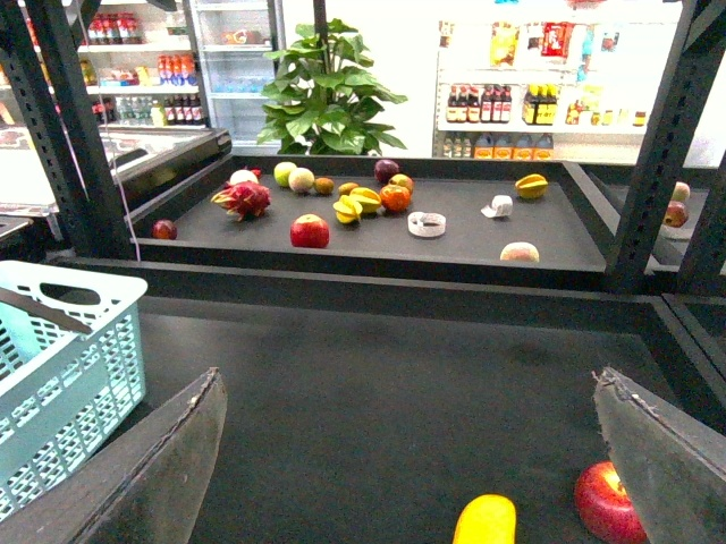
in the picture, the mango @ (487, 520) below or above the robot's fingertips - Below.
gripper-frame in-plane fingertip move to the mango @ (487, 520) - Right 11.9 centimetres; down 38.0 centimetres.
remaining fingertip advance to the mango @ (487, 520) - 20.0 centimetres.
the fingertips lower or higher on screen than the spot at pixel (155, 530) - Higher.
